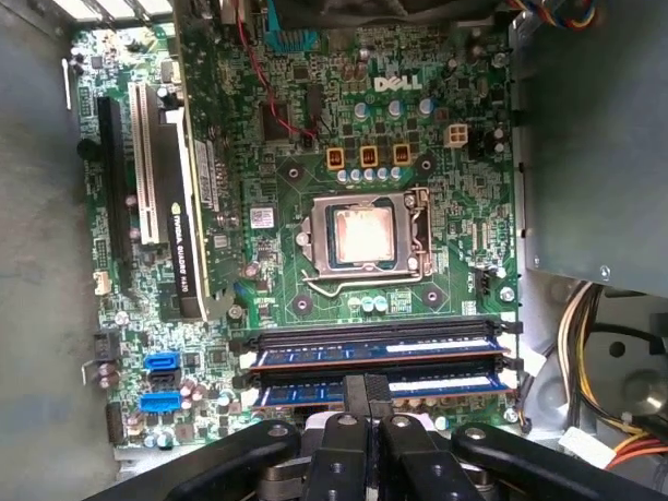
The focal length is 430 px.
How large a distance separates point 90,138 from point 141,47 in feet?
0.191

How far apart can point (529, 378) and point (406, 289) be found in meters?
0.090

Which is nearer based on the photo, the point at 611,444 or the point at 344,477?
the point at 344,477

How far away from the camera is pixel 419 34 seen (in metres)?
0.242

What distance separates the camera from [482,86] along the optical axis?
0.241 metres

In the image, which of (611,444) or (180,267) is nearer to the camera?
(180,267)

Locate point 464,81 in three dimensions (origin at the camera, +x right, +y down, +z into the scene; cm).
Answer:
(7.3, -9.4, 24.2)

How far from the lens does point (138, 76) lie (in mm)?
241

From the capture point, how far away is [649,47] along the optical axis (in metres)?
0.151

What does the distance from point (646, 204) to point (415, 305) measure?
124 millimetres

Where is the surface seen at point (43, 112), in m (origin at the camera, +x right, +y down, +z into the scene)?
(-0.149, -0.070, 0.218)

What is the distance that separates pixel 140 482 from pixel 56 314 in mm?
166

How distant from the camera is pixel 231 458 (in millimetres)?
96

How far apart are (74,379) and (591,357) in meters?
0.298

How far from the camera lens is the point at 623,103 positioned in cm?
16.6

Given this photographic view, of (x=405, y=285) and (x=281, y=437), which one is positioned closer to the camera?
(x=281, y=437)

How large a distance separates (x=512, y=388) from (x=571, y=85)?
15.3 centimetres

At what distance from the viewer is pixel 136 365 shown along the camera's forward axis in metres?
0.250

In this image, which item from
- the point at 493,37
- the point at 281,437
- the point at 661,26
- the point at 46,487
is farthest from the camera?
the point at 493,37

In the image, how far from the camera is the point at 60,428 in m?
0.211

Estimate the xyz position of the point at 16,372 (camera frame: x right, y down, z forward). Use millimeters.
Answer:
(-140, 54, 185)

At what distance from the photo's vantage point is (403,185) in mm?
245

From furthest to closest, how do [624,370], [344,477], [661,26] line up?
1. [624,370]
2. [661,26]
3. [344,477]
